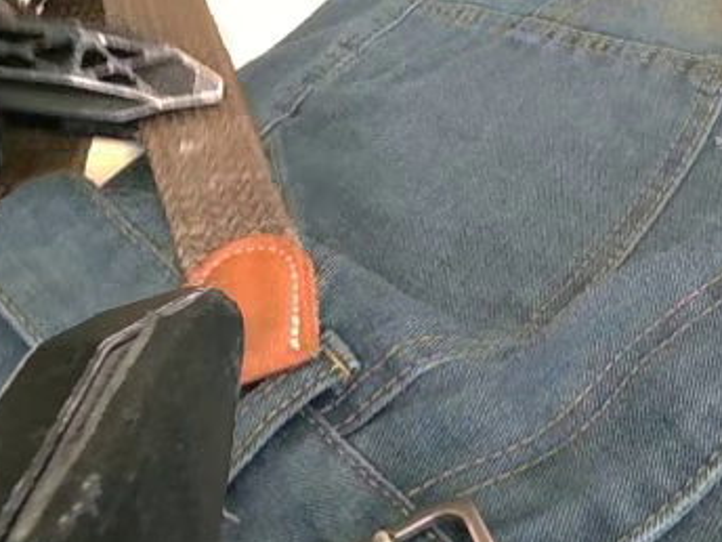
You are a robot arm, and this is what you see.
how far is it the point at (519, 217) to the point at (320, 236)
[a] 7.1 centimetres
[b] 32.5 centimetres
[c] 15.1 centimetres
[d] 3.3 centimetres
[a]
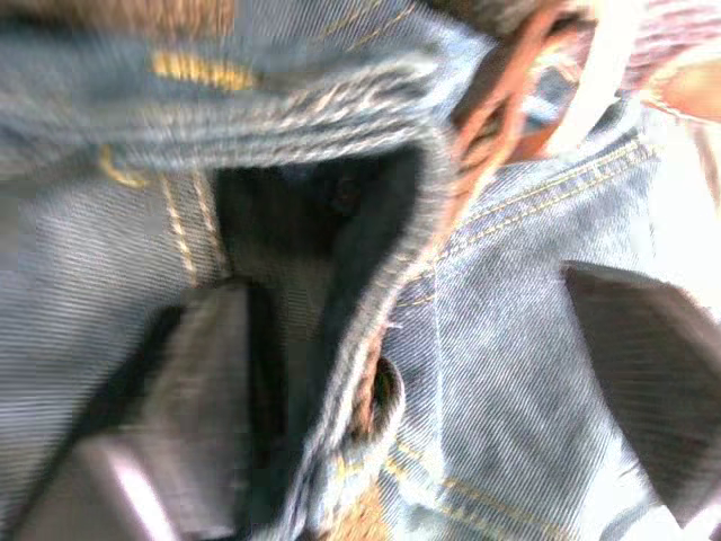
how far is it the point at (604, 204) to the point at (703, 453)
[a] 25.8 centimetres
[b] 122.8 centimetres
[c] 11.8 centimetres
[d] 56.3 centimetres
[c]
